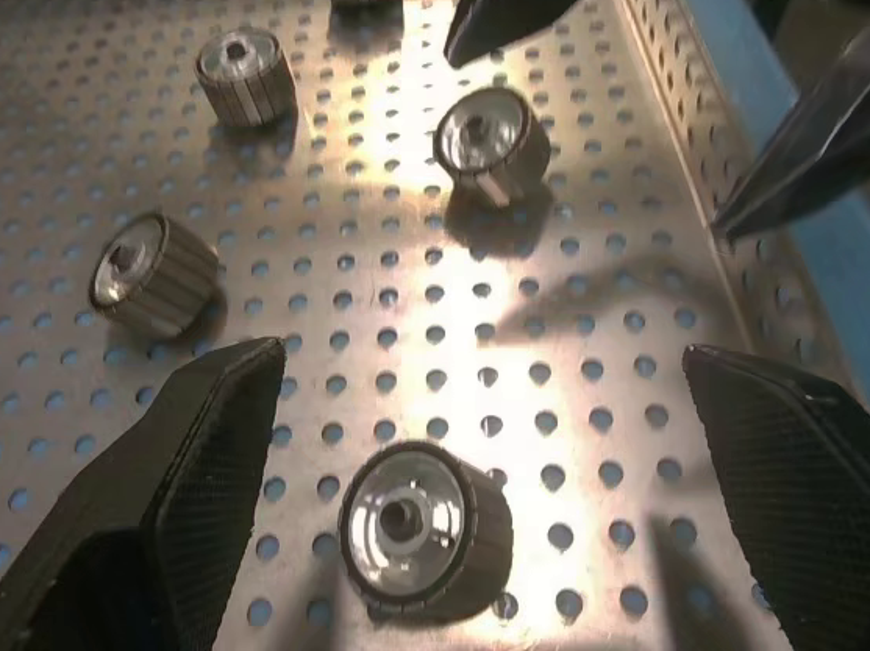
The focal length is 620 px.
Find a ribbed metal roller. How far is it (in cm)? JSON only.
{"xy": [153, 283], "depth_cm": 18.3}
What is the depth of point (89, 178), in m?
0.250
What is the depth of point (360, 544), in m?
0.136
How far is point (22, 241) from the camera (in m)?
0.234
